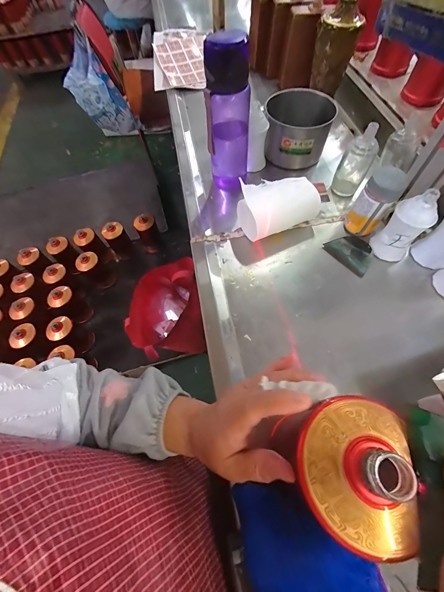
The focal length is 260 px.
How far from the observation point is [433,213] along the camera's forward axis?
0.362 m

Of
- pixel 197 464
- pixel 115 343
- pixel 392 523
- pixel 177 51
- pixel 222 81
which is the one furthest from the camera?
pixel 115 343

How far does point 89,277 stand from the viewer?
45.57 inches

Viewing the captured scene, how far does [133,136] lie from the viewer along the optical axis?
68.45 inches

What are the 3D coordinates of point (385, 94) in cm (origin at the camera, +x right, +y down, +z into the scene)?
(39.3, -48.5, 61.5)

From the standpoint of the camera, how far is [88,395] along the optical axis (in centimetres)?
30.6

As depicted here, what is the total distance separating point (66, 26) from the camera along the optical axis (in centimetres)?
168.5

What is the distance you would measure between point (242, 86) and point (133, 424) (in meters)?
0.476

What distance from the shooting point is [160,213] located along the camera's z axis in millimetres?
1307

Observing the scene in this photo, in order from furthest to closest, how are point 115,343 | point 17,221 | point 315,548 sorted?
point 17,221
point 115,343
point 315,548

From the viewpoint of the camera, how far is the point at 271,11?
0.627 m

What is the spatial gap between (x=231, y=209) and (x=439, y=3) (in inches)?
16.02

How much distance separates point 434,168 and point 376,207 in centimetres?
9.4

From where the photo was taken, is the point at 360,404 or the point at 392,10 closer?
the point at 360,404

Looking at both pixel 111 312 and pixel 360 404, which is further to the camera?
pixel 111 312

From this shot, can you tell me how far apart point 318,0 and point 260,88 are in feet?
0.622

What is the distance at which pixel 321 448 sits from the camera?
17.3 centimetres

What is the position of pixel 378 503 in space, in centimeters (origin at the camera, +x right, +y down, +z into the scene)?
(9.3, 12.4, 15.4)

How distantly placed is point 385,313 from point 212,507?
16.30 inches

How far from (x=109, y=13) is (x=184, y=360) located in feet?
7.753

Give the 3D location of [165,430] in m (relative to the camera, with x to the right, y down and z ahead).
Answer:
(-0.064, 0.152, 0.291)

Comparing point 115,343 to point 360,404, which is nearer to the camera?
point 360,404

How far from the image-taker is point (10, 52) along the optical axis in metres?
1.850
